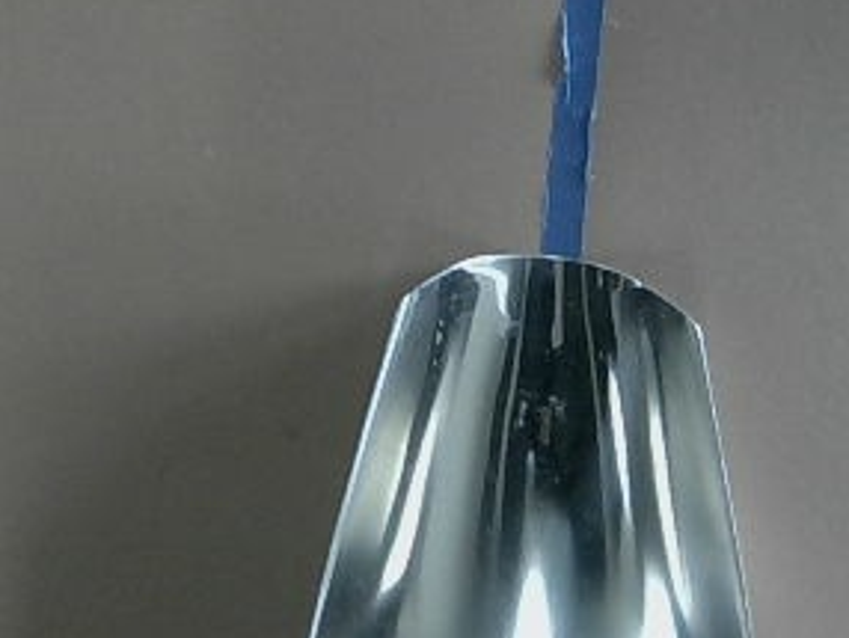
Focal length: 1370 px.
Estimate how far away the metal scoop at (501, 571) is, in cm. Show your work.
Physical span ≈ 9.3 cm
Opposite edges: (328, 571), (740, 571)
Span in pixels = 740 − 328 = 412 px
Depth = focal length × physical span / span in pixels = 1370 × 9.3 / 412 = 30.9 cm
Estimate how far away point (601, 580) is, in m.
0.31
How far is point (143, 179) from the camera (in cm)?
34.4
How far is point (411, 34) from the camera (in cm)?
34.2
